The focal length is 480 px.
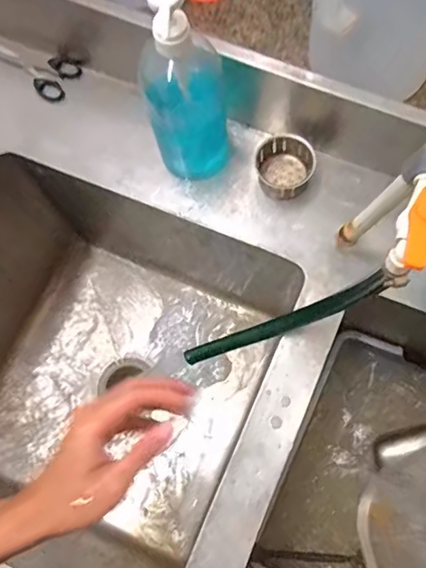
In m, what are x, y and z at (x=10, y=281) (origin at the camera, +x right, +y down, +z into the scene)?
(-0.319, -0.002, 0.786)

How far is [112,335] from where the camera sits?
3.006 ft

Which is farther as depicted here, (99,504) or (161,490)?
(161,490)

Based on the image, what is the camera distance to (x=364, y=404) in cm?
74.7

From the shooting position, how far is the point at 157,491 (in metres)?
0.82

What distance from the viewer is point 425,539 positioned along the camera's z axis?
1.425 feet

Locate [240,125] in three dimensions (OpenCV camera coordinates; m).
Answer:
(0.037, -0.208, 0.656)

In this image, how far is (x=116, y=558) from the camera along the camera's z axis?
27.33 inches

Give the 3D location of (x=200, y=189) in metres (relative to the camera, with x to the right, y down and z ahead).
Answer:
(-0.015, -0.124, 0.651)

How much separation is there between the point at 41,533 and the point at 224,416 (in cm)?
52.2

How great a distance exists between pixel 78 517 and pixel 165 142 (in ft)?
1.44

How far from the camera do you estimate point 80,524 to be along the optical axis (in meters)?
0.35

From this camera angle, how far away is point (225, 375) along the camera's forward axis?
2.815ft

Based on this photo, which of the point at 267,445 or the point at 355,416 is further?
the point at 355,416

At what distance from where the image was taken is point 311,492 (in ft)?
2.31

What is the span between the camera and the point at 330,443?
2.362ft

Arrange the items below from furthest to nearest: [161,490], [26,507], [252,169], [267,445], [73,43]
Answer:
[161,490] → [73,43] → [252,169] → [267,445] → [26,507]

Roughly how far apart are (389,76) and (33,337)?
28.81 inches

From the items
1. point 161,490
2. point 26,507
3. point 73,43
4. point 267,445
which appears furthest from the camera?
point 161,490

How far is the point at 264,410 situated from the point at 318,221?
0.829 feet

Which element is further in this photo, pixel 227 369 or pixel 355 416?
pixel 227 369

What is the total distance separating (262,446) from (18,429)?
0.53 m

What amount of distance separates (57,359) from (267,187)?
522 millimetres
